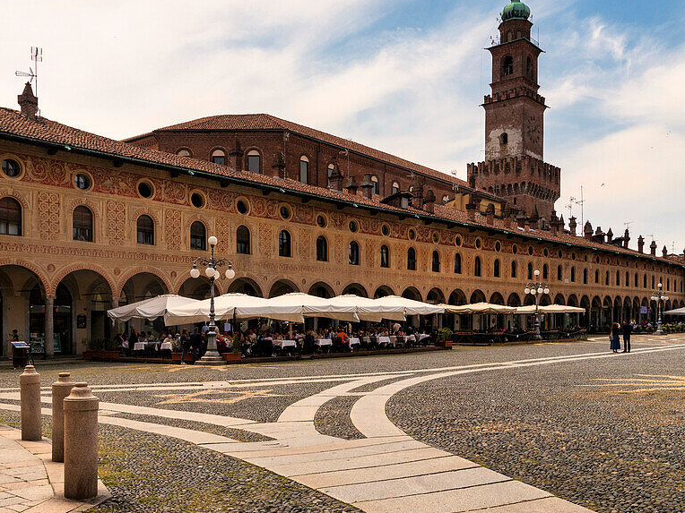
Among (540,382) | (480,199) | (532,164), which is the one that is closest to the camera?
(540,382)

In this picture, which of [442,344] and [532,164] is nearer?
[442,344]

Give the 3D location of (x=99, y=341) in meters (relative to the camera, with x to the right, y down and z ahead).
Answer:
(-9.03, 3.16, 25.57)

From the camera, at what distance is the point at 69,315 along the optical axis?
28.9 m

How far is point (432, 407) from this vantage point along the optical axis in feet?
37.1

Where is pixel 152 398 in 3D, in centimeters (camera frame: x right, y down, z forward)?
(-362, 273, 1315)

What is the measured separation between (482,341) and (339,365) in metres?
18.4

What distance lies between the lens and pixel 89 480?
566cm

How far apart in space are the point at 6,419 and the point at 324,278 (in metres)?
26.0

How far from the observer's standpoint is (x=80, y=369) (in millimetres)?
20385

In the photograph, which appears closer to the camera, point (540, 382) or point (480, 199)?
point (540, 382)

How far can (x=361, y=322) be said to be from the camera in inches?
1444

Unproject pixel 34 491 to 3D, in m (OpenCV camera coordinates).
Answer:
(-2.62, 2.01, 5.91)

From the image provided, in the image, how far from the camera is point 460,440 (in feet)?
27.1

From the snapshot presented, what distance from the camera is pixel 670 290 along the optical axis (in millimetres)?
78166

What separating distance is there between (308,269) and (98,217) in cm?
1161

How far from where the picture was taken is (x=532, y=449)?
25.0 feet

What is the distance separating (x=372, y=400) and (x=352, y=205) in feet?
80.8

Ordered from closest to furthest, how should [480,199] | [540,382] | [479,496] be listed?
[479,496]
[540,382]
[480,199]

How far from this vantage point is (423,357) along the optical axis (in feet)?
85.4

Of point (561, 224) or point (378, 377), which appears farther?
point (561, 224)

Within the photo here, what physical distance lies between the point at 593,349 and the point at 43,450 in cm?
2878

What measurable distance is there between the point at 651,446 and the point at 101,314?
26.1 m
